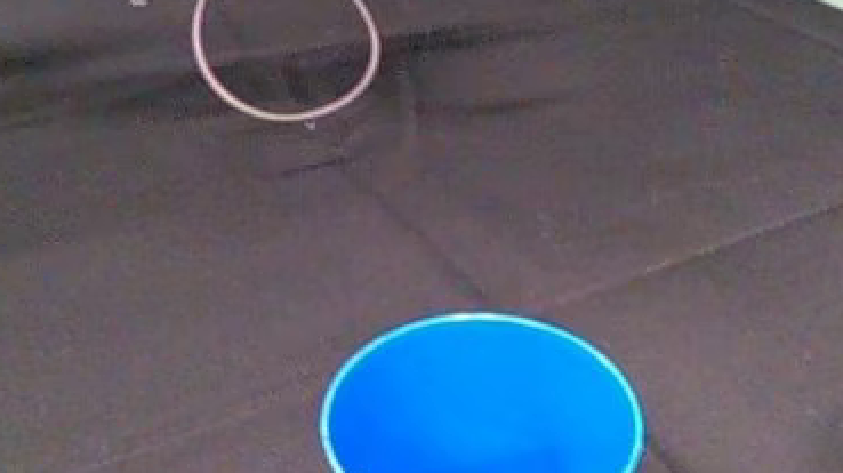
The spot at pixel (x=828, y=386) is 0 millimetres above the table.
